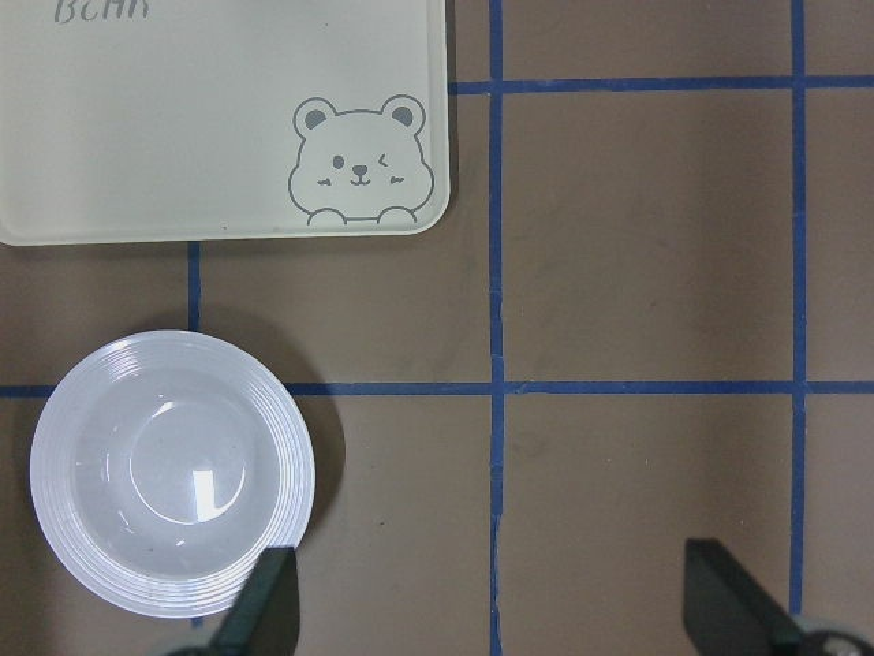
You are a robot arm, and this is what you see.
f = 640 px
- I'm wondering whether the empty white round plate @ (170, 489) is less wide than 100mm.
- No
- Where along the depth axis is the empty white round plate @ (170, 489), counting from the camera? No need to be exact.
- Around 511mm.
